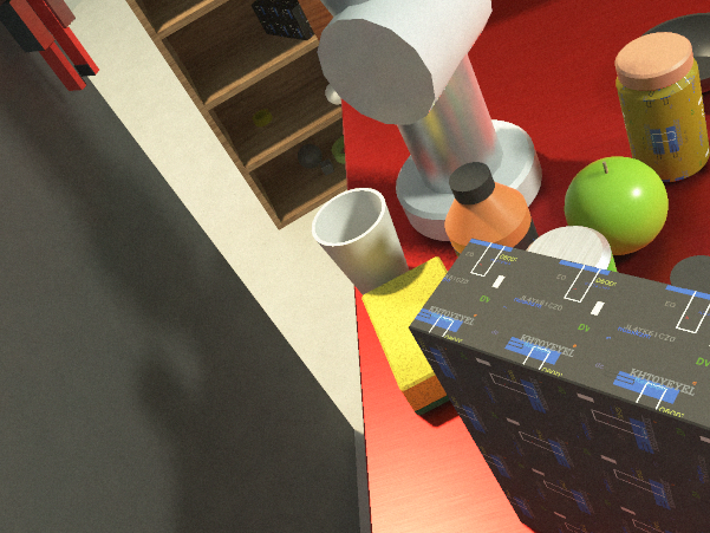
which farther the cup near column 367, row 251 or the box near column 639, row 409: The cup.
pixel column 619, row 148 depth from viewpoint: 707 millimeters.
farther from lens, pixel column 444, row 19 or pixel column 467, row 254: Pixel column 444, row 19.
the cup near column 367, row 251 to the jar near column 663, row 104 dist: 249 millimeters.
